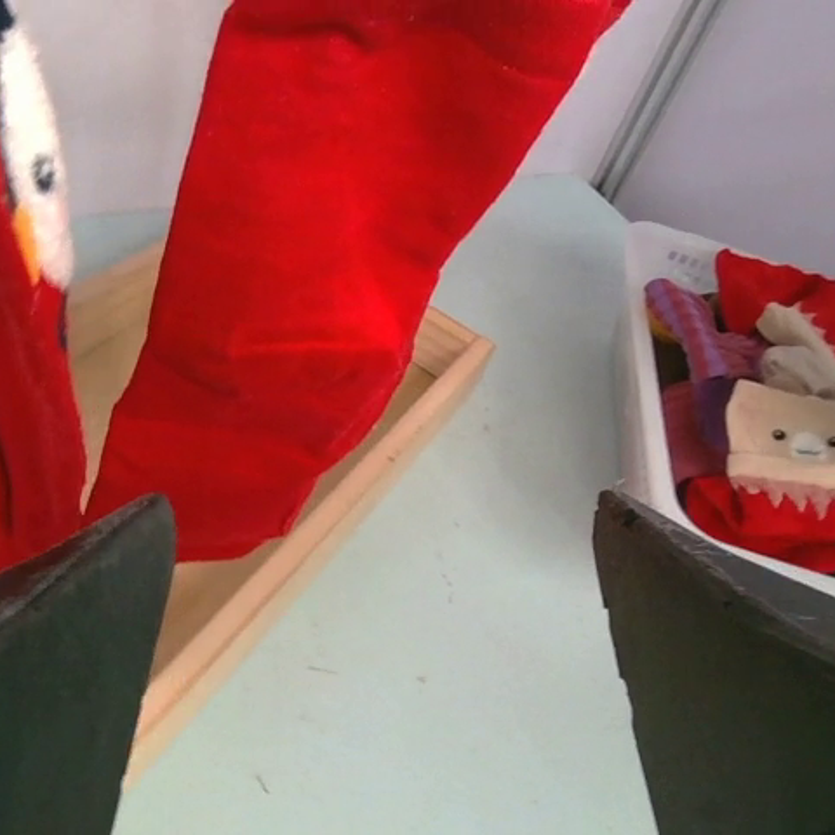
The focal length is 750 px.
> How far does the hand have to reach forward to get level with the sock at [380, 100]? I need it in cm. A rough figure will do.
Around 5 centimeters forward.
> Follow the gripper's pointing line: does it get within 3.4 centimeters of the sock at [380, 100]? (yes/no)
no
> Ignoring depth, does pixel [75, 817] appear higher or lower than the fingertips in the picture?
In the picture, pixel [75, 817] appears lower than the fingertips.
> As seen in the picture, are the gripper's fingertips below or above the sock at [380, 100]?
The gripper's fingertips appear below the sock at [380, 100] in the picture.
